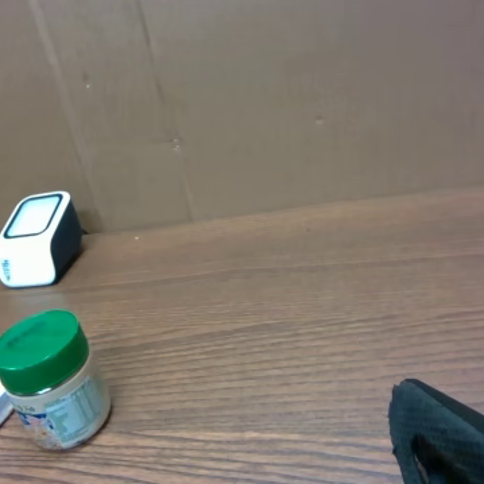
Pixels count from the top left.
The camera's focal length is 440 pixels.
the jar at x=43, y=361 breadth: 2.5 in
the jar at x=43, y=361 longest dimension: 3.9 in
